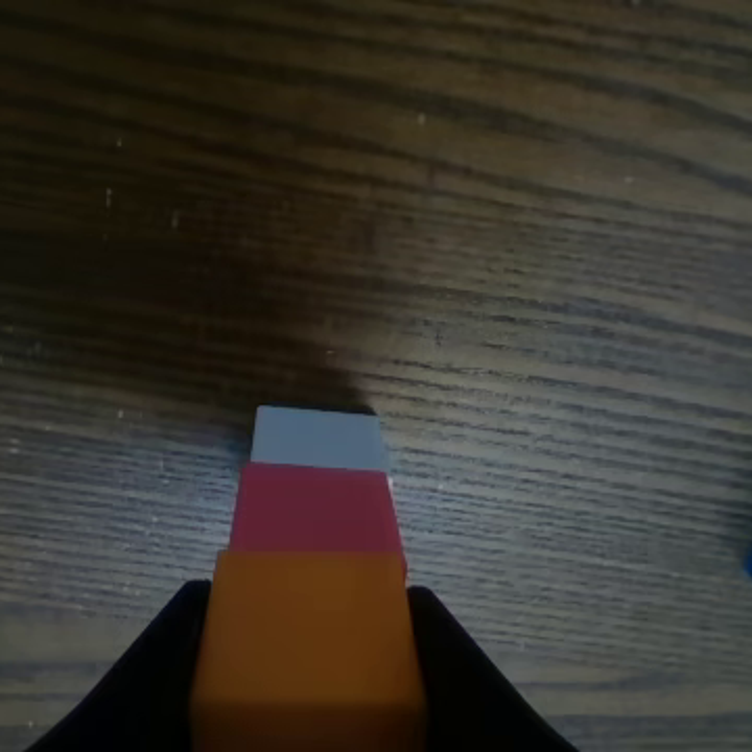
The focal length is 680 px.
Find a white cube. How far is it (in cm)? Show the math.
Location: (318, 439)
Edges: (253, 433), (382, 444)
Size in the image = sqrt((382 - 253)^2 + (444 - 433)^2) = 129 px
Actual size ≈ 2.5 cm
Distance from the camera = focal length * actual size / size in the image = 680 * 2.5 / 129 = 13.2 cm
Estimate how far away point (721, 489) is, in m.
0.15
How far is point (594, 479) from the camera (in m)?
0.15
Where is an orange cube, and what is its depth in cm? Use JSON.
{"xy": [310, 623], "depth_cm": 8.2}
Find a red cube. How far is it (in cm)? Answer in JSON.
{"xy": [316, 508], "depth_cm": 10.6}
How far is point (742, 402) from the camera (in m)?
0.15
